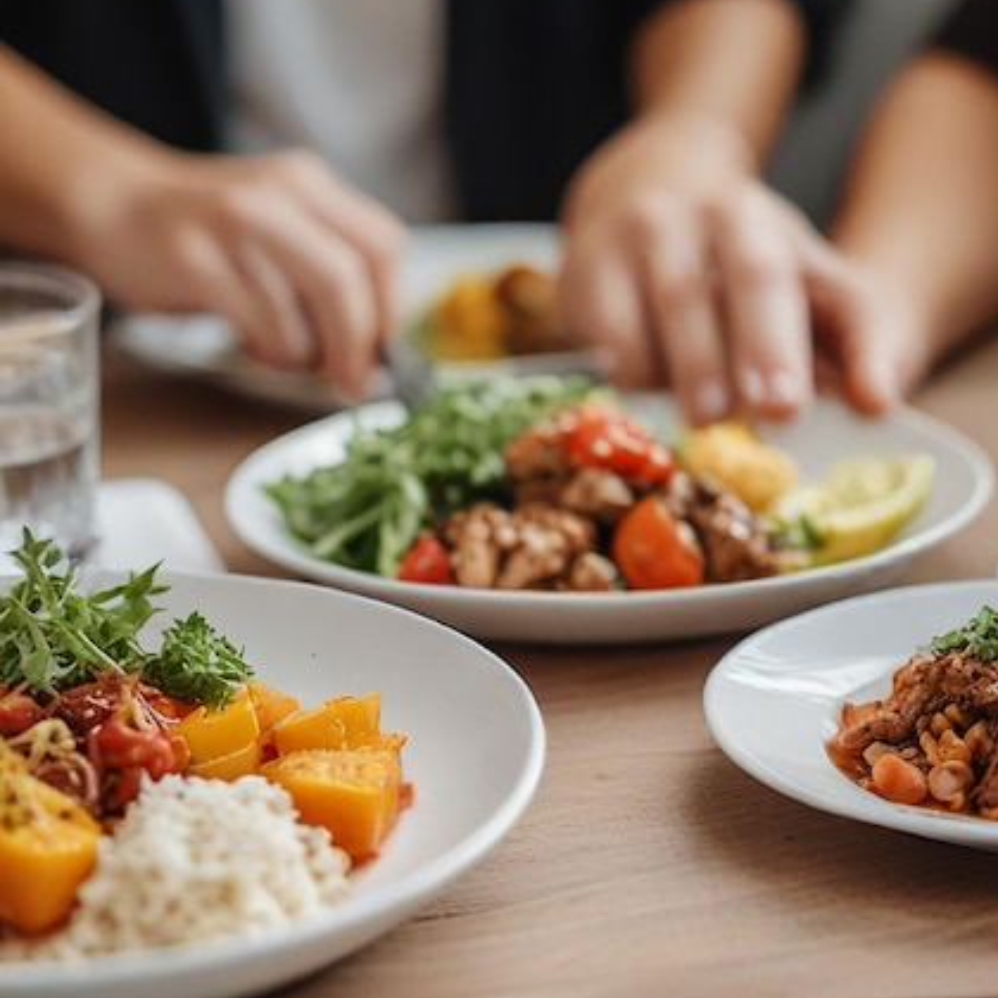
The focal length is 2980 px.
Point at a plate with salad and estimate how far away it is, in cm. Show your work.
Pixel: (604, 512)
Edge pixels: (226, 504), (982, 504)
Size in the image = 982 − 226 = 756 px
Actual size ≈ 27.8 cm
Distance from the camera = focal length × actual size / size in the image = 2980 × 27.8 / 756 = 109.6 cm
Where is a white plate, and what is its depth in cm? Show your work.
Pixel: (633, 609)
Edge pixels: (248, 545), (989, 495)
Size in the image = √((989 − 248)² + (545 − 495)²) = 743 px
Actual size ≈ 26.3 cm
Distance from the camera = focal length × actual size / size in the image = 2980 × 26.3 / 743 = 105.5 cm
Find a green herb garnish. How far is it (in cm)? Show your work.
Pixel: (417, 471)
Edge pixels: (295, 538), (590, 379)
Size in the image = √((590 − 295)² + (538 − 379)²) = 335 px
Actual size ≈ 12.5 cm
Distance from the camera = focal length × actual size / size in the image = 2980 × 12.5 / 335 = 111.2 cm
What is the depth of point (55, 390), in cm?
109.0
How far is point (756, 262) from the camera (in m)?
1.24
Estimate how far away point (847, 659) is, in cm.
98.6
